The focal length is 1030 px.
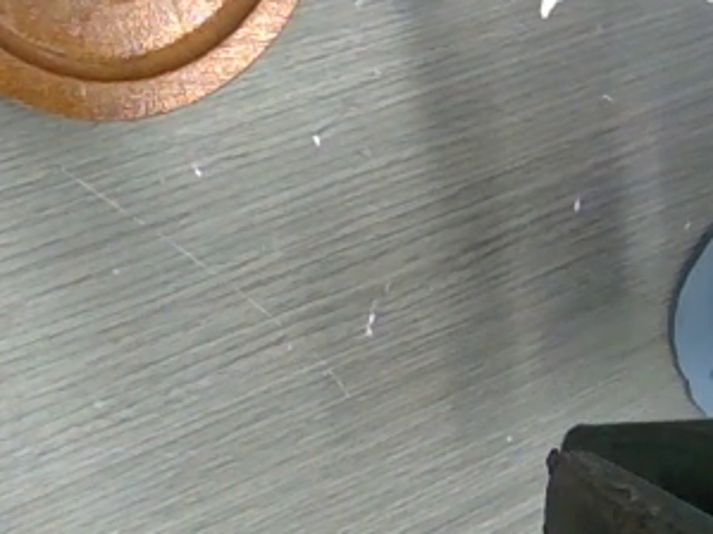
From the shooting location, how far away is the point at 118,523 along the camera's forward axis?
27.6 centimetres

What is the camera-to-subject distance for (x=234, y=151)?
0.267 m

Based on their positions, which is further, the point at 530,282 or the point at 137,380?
the point at 530,282

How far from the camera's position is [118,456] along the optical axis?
271 mm

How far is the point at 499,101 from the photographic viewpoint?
30.6 cm

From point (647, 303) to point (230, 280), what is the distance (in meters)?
0.155

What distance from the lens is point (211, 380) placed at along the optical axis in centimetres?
28.1

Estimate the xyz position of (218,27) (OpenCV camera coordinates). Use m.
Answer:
(-0.033, -0.057, 0.247)

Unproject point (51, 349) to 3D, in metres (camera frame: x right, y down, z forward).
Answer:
(-0.078, 0.021, 0.255)

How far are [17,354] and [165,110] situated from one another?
0.233 feet

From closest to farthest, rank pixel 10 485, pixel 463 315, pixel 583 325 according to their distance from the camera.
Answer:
pixel 10 485 < pixel 463 315 < pixel 583 325

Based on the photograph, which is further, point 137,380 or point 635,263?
point 635,263

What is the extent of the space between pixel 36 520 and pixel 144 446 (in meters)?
0.035

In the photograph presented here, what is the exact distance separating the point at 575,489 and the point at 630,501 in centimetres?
1.6

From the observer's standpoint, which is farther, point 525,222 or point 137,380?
point 525,222

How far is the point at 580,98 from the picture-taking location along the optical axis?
12.60 inches

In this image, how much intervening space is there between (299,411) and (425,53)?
10.6cm

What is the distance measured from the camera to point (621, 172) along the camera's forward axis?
0.336 m

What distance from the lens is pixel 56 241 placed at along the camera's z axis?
0.249 m

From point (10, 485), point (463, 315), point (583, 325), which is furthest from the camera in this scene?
point (583, 325)

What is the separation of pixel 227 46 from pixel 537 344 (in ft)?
0.484

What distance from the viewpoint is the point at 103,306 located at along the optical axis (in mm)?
259

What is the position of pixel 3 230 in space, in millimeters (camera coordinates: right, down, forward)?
(-85, -9, 242)
